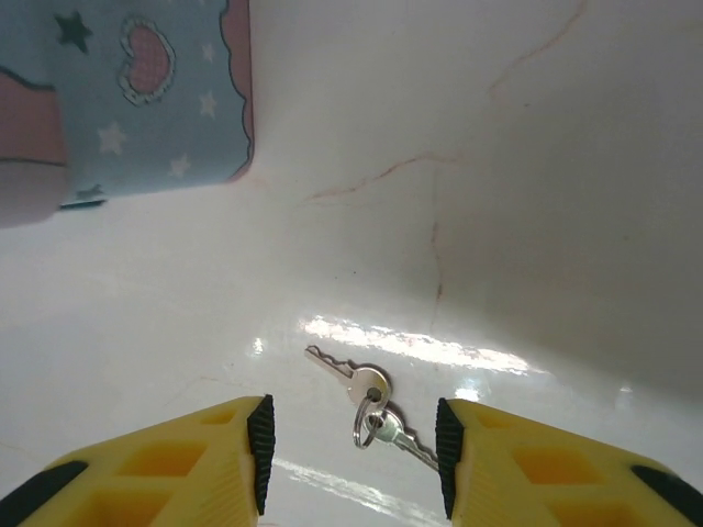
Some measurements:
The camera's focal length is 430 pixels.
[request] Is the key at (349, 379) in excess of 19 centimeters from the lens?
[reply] no
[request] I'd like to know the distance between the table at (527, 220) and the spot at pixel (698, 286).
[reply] Just about 3.7 centimeters.
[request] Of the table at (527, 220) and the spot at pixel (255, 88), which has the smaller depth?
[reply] The table at (527, 220) is in front.
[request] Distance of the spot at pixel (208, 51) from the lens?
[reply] Around 10.7 centimeters.
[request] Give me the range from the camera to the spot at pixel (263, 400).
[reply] Its depth is about 8.6 centimeters.
